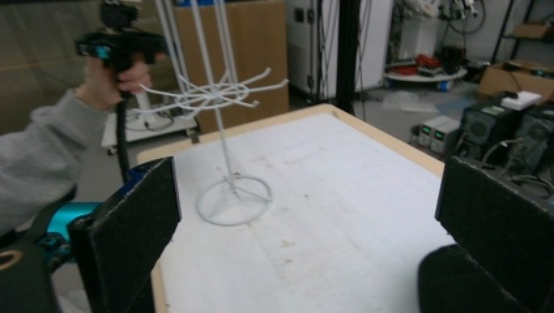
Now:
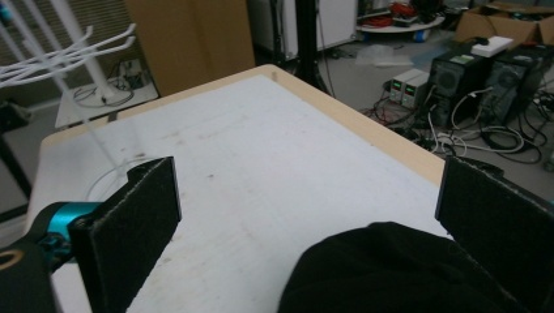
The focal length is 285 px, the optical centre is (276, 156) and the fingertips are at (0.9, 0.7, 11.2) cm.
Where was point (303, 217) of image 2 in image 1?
[399, 234]
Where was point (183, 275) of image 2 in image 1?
[306, 274]
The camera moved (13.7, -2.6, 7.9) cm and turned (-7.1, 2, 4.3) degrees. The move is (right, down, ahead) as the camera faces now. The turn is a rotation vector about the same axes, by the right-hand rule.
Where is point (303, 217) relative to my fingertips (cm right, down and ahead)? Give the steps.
In image 1: (399, 234)
Lens distortion: small
With the camera's turn undone = (399, 234) rotated by (7.1, -2, -4.3) degrees = (389, 188)
Disparity in x = 389 - 303 = 86 px
Pixels from centre = 389 - 276 = 113 px
Depth = (focal length × move right - pixels from centre × move ahead) / disparity = (285 × 13.7 - 113 × 7.9) / 86 = (3904.5 - 892.7) / 86 = 3011.8 / 86 = 35.0 cm
Right of the camera = (x - centre x) × depth / focal length = (303 - 276) × 35.0 / 285 = 3.3 cm
Down from the camera = (y - centre y) × depth / focal length = (217 - 156) × 35.0 / 285 = 7.5 cm
Offset = (right, down, depth) - fingertips = (3.3, 7.5, 35.0) - (0.9, 0.7, 11.2) = (2.4, 6.8, 23.8) cm
Between the fingers? no
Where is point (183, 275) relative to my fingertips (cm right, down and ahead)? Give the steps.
In image 1: (306, 274)
Lens distortion: small
With the camera's turn undone = (306, 274) rotated by (7.1, -2, -4.3) degrees = (302, 232)
Disparity in x = 302 - 183 = 119 px
Pixels from centre = 302 - 276 = 26 px
Depth = (focal length × move right - pixels from centre × move ahead) / disparity = (285 × 13.7 - 26 × 7.9) / 119 = (3904.5 - 205.4) / 119 = 3699.1 / 119 = 31.1 cm
Right of the camera ≈ -10.2 cm
Down from the camera ≈ 13.2 cm
Offset = (right, down, depth) - fingertips = (-10.2, 13.2, 31.1) - (0.9, 0.7, 11.2) = (-11.1, 12.5, 19.9) cm
Between the fingers? no
